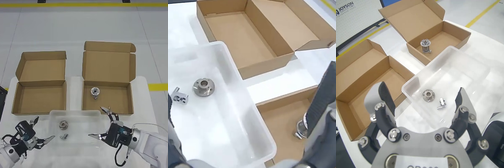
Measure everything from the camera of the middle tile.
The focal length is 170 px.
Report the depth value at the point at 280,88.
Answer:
0.498 meters.
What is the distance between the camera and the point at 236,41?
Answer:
0.543 meters.
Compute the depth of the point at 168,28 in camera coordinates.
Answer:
0.507 meters.
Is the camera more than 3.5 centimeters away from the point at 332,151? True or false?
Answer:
True.
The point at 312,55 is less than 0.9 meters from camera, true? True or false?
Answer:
False.
